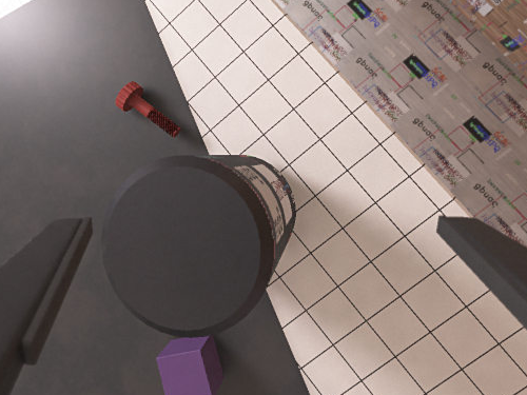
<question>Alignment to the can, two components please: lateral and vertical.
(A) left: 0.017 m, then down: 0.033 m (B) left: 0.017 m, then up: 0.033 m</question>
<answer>(A)</answer>
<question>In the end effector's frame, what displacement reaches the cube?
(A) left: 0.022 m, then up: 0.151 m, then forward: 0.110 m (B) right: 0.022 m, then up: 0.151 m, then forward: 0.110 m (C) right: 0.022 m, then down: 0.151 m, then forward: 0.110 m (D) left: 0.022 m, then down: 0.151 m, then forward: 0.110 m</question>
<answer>(D)</answer>
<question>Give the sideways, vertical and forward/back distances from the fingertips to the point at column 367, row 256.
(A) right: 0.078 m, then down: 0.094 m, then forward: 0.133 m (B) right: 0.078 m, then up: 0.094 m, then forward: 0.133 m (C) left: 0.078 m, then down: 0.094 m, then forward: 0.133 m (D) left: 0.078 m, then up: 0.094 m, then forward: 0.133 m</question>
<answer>(A)</answer>
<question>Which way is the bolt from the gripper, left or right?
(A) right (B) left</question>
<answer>(B)</answer>
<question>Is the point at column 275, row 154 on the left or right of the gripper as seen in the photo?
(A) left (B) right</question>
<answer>(B)</answer>
